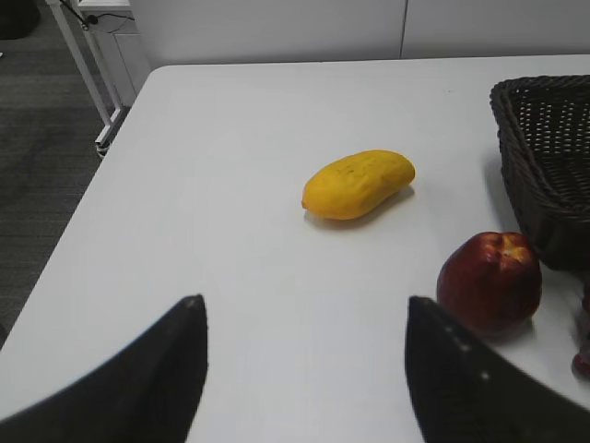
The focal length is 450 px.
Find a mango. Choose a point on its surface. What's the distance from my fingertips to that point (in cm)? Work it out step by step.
Where the fingertips would meet: pixel (306, 330), depth ≈ 12.0 cm
Mango: pixel (359, 185), depth ≈ 43.8 cm
Ahead = object depth - fingertip depth = 43.8 - 12.0 = 31.8 cm
Right of the fingertips ≈ 5.7 cm
Down from the fingertips ≈ -5.5 cm
Total distance = sqrt(ahead^2 + right^2 + down^2) = sqrt(31.8^2 + 5.7^2 + (-5.5)^2) = 32.8 cm
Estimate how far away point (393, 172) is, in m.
0.457
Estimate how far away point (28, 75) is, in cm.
215.2
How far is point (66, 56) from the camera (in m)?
2.247
